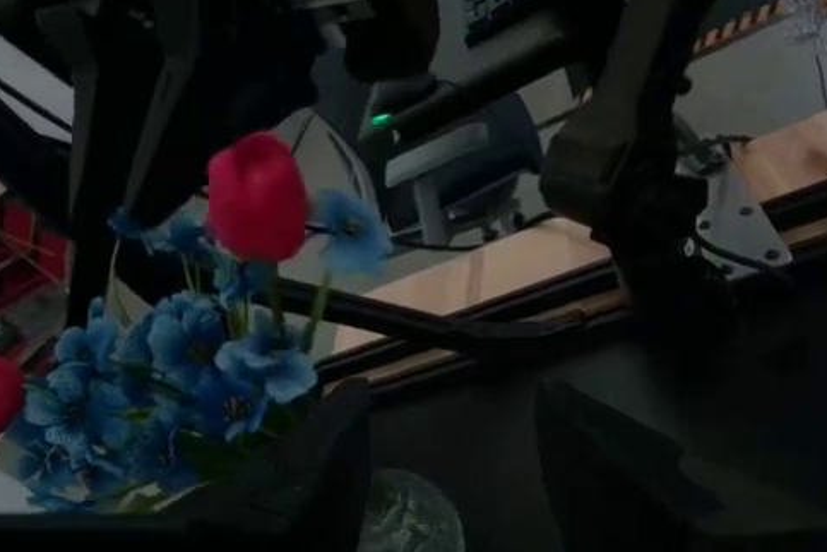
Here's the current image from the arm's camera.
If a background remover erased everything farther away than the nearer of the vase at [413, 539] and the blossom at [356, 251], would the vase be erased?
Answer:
yes
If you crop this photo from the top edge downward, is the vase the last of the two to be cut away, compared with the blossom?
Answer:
yes
